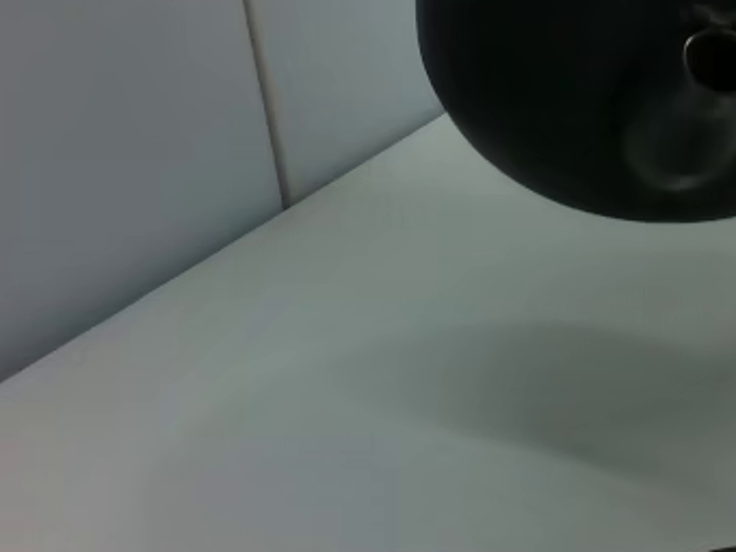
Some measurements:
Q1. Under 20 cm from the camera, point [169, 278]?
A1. No

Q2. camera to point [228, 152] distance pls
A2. ~52.7 cm

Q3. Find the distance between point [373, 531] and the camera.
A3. ~33.9 cm

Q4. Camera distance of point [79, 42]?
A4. ~46.2 cm

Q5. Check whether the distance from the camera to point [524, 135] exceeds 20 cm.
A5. Yes

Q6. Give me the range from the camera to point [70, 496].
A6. ~38.0 cm

